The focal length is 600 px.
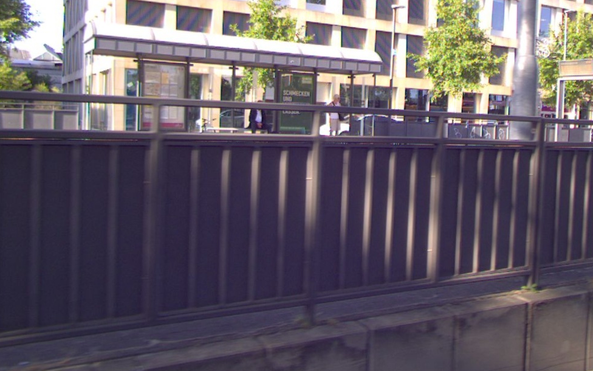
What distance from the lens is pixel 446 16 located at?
3575 cm

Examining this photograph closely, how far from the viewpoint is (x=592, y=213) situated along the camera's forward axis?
141 inches

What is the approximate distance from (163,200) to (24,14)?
27217mm

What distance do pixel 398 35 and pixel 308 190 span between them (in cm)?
4103

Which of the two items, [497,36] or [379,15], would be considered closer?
[379,15]

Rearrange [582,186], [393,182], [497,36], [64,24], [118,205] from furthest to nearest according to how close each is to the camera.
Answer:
[64,24]
[497,36]
[582,186]
[393,182]
[118,205]

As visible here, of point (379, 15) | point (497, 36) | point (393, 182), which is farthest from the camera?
point (497, 36)

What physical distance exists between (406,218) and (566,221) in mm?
1221

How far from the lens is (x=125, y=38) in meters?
15.0

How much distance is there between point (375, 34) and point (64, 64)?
32295 mm

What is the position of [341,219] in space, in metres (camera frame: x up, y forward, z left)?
(-0.15, 2.78, -0.21)

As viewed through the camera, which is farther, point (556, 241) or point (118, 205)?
point (556, 241)

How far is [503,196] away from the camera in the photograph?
3221 mm

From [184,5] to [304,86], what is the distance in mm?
18901

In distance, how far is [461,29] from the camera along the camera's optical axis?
113 ft

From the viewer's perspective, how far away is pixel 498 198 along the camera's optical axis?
10.5ft

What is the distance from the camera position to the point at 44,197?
221 centimetres

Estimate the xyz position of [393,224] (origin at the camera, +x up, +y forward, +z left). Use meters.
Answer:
(-0.18, 2.91, -0.48)

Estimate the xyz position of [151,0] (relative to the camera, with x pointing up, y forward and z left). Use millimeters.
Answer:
(10190, 34404, 8224)

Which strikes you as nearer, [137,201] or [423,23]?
[137,201]

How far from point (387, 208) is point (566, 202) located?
4.34ft

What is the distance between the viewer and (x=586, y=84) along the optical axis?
41184mm

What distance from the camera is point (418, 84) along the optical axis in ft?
140
